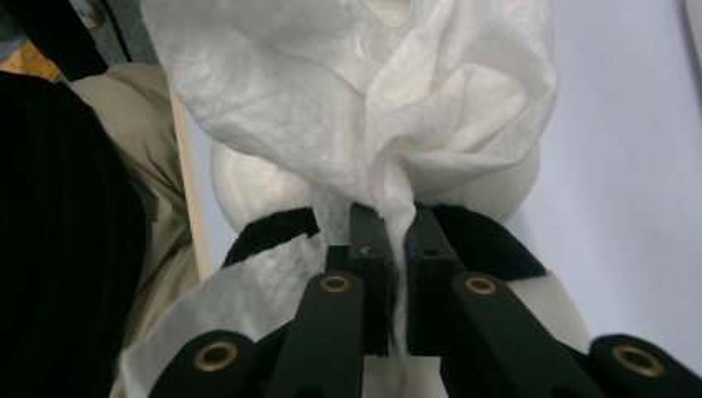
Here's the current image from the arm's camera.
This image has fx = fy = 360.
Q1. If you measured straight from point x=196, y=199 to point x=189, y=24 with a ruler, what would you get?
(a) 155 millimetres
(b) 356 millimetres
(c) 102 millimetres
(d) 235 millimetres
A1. (a)

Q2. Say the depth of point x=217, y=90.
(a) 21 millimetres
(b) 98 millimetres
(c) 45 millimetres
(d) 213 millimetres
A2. (b)

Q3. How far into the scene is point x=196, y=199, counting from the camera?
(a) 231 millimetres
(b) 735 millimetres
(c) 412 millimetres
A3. (a)

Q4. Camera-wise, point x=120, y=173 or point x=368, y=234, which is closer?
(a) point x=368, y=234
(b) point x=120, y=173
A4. (a)

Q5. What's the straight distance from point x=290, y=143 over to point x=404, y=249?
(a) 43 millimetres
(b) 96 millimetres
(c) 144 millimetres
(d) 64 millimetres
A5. (a)

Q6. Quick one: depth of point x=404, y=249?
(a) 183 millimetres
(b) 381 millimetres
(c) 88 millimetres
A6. (c)

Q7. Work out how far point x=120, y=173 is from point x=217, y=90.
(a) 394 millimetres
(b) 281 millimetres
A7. (b)

